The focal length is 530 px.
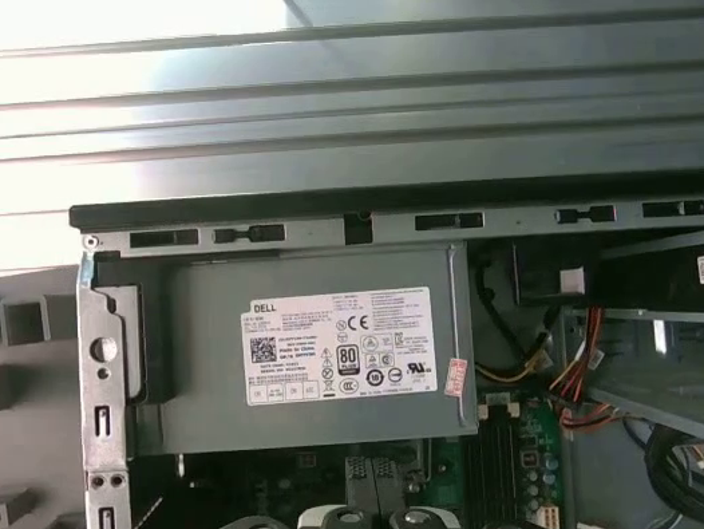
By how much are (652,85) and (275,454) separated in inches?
14.83

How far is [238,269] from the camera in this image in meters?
0.214

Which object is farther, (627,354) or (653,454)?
(627,354)

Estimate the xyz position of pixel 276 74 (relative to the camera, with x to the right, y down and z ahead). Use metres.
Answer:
(-0.055, -0.137, 0.383)

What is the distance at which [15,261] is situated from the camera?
365 millimetres

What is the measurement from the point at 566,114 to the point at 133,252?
1.061ft

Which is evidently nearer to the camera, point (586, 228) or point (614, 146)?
point (586, 228)

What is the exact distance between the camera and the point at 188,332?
0.211m

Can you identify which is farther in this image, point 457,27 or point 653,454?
point 457,27

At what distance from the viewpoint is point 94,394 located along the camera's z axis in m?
0.194

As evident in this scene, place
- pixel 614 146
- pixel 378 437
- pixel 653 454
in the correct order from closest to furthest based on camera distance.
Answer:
pixel 378 437 → pixel 653 454 → pixel 614 146

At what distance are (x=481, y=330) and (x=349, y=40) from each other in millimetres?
228

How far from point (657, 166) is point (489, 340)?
0.590 feet

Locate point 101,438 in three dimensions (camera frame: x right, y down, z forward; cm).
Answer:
(-9.4, 6.5, 19.3)

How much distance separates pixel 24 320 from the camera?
330 mm

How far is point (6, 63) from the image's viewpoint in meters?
0.375

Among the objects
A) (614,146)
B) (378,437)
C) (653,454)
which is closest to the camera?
(378,437)

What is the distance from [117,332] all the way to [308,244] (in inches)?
3.15

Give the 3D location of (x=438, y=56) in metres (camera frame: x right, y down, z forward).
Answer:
(0.062, -0.151, 0.390)

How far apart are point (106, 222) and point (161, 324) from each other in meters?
0.045

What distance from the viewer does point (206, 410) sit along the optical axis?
210mm

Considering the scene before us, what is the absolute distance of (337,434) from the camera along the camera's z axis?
0.695 feet

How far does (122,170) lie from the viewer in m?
0.373
